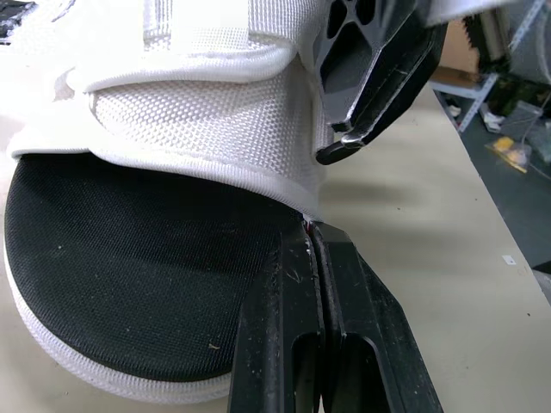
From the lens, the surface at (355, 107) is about 8.2 cm away.
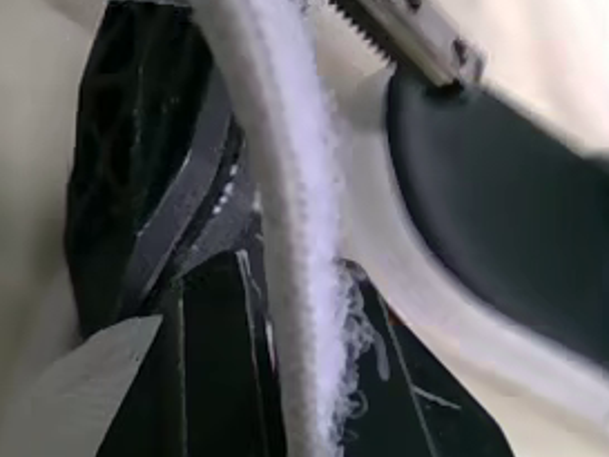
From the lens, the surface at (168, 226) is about 11.2 cm away.
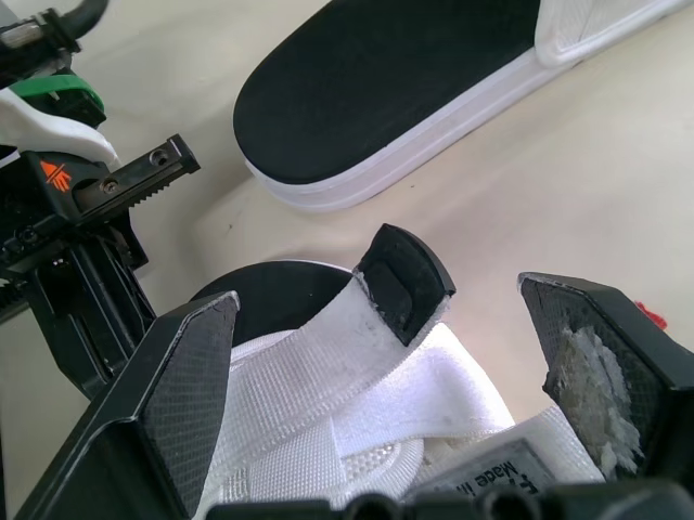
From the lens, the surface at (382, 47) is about 16.6 cm away.
